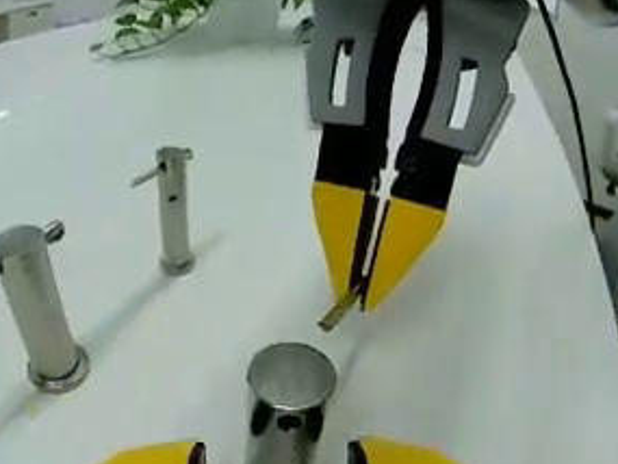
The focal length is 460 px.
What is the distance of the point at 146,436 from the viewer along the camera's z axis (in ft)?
0.474

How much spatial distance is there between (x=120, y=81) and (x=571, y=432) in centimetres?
58.7

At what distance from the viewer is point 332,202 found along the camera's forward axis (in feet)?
0.551

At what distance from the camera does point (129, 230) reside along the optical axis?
251 millimetres

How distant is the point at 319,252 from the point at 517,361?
0.120 m

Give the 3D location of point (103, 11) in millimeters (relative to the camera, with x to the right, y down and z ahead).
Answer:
(-1511, -1677, 2922)

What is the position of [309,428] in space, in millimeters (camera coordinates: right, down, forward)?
(1, 44, 96)

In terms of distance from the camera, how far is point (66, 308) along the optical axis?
19.2 centimetres

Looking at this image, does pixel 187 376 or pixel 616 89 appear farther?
pixel 616 89

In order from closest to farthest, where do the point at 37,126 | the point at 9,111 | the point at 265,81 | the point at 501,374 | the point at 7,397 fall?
1. the point at 7,397
2. the point at 501,374
3. the point at 37,126
4. the point at 9,111
5. the point at 265,81

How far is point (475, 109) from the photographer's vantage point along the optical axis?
14.9 centimetres

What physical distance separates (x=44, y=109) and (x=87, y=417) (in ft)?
1.338

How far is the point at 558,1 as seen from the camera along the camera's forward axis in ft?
6.006

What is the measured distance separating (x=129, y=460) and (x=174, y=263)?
5.60 inches

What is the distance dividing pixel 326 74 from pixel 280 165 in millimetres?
184

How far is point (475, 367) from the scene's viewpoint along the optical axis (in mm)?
191

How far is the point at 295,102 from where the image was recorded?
19.41 inches

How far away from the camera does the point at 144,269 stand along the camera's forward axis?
22.4 cm

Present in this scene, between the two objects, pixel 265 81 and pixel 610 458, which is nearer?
pixel 610 458

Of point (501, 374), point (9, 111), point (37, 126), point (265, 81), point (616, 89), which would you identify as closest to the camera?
point (501, 374)

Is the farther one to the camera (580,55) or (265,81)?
(580,55)

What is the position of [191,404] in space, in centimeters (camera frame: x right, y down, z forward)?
(-4.3, 6.5, 16.0)

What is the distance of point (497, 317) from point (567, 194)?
222 mm
